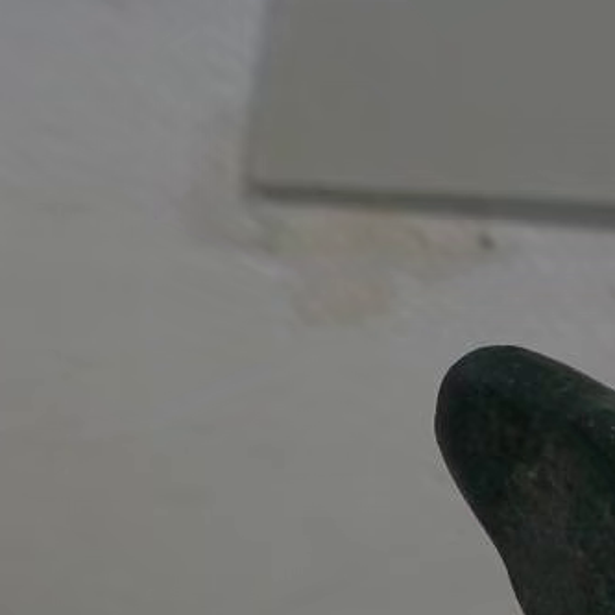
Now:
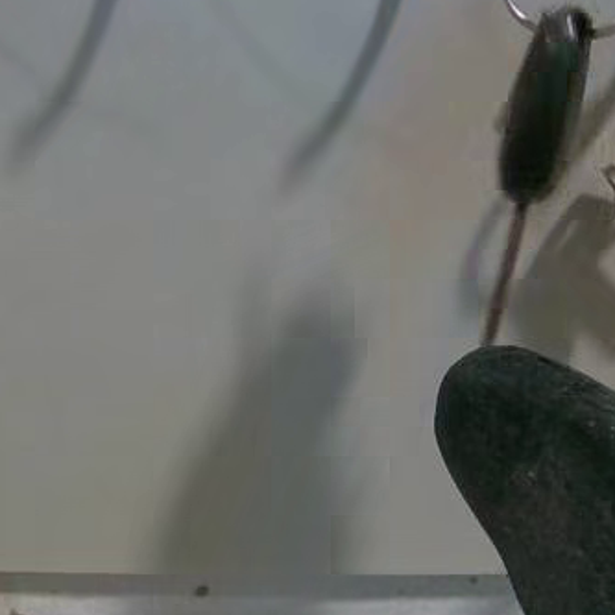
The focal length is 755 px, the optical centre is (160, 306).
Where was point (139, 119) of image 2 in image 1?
out of view
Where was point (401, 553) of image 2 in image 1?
out of view
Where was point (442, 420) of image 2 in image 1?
on the gripper
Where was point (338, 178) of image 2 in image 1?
out of view
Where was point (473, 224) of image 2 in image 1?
out of view
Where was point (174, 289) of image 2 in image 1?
out of view
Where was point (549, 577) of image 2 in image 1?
on the gripper
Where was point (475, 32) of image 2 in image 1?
out of view
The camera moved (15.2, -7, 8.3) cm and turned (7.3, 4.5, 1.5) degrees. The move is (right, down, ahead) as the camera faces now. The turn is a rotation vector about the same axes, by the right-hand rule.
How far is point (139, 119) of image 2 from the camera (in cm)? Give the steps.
Same point in image 1: out of view, so can't triangulate
Depth: about 16.5 cm
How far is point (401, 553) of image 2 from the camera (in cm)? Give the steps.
Same point in image 1: out of view, so can't triangulate
Depth: about 21.6 cm
